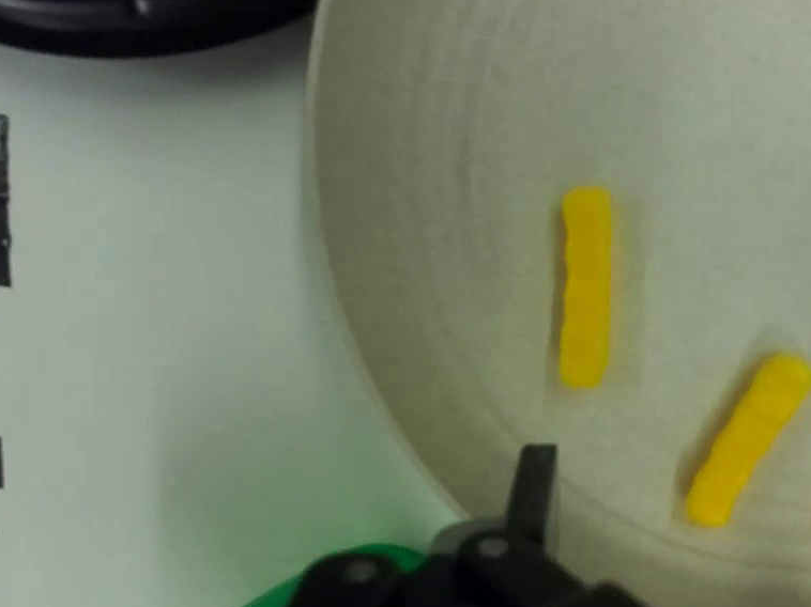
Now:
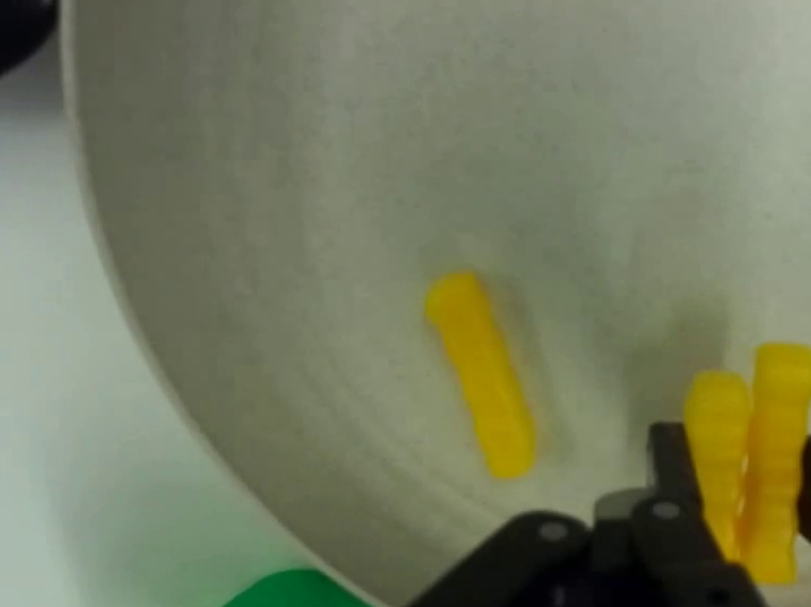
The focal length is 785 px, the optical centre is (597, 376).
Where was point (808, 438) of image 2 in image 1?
moved
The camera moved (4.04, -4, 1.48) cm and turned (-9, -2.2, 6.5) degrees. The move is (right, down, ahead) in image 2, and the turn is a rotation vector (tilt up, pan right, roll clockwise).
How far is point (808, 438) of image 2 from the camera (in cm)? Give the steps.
In image 1: it moved, so can't triangulate
Estimated depth ≈ 16.4 cm
